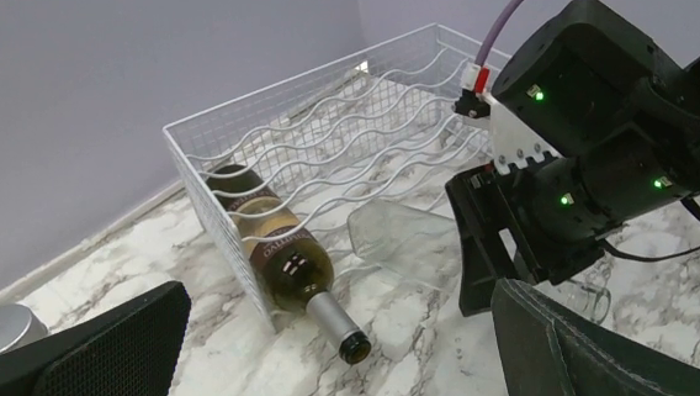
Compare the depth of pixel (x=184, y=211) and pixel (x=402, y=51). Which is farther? Pixel (x=402, y=51)
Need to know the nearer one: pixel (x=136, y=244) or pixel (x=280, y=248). Pixel (x=280, y=248)
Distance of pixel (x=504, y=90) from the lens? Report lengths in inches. 11.7 inches
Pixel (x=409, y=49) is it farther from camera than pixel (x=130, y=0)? Yes
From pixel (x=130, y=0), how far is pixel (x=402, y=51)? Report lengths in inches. 17.5 inches
